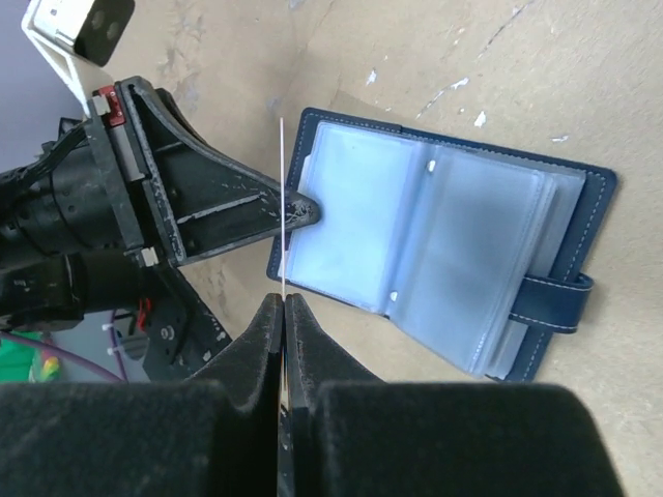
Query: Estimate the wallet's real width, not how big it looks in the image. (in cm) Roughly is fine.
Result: 14 cm
